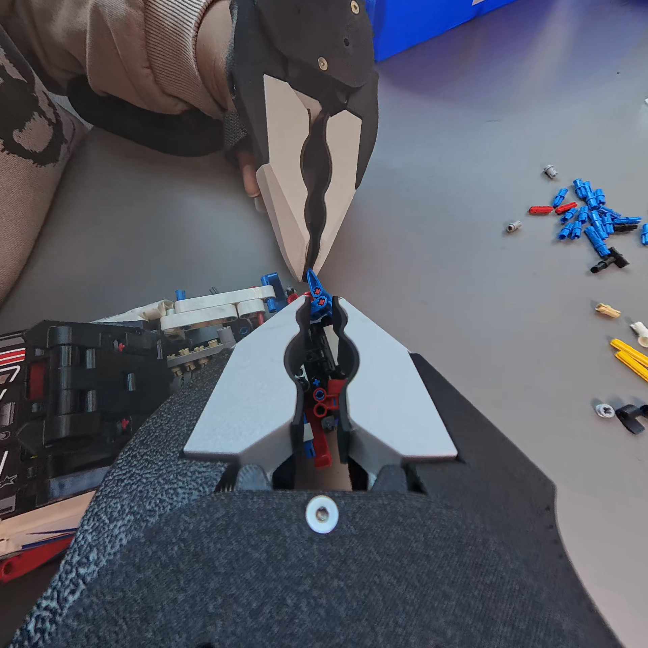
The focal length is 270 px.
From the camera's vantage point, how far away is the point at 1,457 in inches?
3.98

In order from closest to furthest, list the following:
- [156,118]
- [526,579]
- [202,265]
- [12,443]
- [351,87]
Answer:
[526,579], [12,443], [351,87], [202,265], [156,118]

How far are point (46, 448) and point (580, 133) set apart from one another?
39.8 centimetres

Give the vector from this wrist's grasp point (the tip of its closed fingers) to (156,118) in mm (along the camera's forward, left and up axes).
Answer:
(83, 145, 164)

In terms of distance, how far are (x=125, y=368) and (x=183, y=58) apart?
210 millimetres

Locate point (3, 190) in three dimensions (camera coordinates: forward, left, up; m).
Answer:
(0.201, 0.237, 0.099)

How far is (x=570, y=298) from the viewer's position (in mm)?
187

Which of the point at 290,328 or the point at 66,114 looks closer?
the point at 290,328

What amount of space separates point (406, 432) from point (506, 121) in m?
0.307

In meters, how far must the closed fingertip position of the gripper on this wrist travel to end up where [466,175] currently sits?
0.177

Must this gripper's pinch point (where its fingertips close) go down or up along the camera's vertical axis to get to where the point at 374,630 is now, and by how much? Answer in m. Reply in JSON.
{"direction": "down", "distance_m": 0.057}

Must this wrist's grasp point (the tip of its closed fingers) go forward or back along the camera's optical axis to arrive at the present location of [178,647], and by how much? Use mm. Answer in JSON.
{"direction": "back", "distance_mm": 116}

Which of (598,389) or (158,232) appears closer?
(598,389)

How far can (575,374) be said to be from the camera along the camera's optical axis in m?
0.170

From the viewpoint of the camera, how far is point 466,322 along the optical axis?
0.184 meters

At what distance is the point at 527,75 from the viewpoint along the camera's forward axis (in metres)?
0.262

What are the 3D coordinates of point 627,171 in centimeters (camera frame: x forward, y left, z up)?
(21.9, -24.5, 12.3)

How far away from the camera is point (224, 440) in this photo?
66mm

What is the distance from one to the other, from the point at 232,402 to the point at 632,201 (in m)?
0.318

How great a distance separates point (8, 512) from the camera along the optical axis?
0.096m

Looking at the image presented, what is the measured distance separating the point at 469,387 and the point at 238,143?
0.215 metres

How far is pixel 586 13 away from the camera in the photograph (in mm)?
288

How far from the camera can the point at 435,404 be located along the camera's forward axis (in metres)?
0.076

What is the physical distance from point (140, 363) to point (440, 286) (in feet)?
0.608

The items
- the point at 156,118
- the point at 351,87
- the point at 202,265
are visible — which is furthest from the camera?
the point at 156,118

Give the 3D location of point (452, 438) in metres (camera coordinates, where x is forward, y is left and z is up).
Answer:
(0.067, -0.032, -0.028)

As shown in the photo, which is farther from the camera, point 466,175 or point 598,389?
point 466,175
